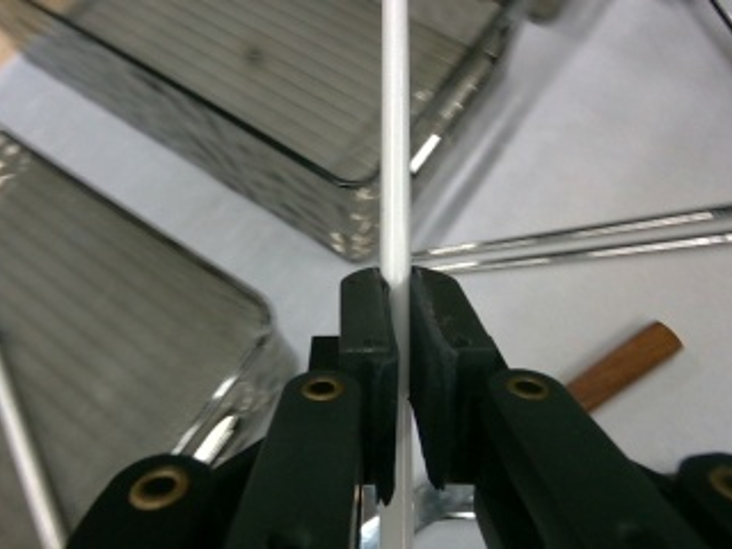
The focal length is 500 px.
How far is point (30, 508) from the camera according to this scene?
8.00 inches

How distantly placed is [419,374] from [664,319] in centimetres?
19.2

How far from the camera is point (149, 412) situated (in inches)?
8.55

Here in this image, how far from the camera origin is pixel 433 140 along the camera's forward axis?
0.223 meters

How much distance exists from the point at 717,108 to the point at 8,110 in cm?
39.8

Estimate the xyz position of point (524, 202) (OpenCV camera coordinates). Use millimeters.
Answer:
(80, -36, 252)

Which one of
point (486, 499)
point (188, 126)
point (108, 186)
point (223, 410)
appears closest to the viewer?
point (486, 499)

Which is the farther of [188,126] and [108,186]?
[108,186]

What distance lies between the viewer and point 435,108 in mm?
192

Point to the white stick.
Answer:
[394,147]

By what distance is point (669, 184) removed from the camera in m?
0.254

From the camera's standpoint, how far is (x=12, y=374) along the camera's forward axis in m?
0.224

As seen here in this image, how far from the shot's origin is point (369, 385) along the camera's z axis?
7.3 cm

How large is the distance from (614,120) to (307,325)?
0.197 metres

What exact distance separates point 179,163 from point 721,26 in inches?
12.53

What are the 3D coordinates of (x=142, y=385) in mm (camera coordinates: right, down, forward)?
(-101, 50, 221)

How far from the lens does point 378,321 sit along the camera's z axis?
0.080 metres

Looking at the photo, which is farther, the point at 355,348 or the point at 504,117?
the point at 504,117
